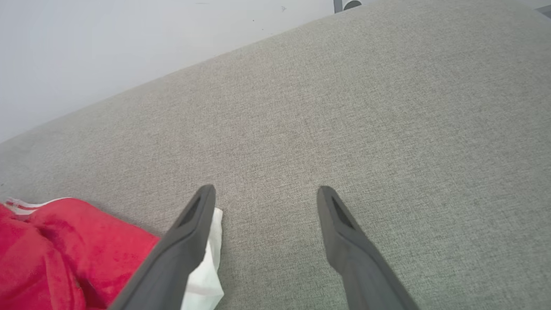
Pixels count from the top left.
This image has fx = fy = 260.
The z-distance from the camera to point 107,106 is 37.7 cm.
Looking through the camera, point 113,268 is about 18.1 cm away.
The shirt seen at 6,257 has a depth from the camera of 19.0 cm.
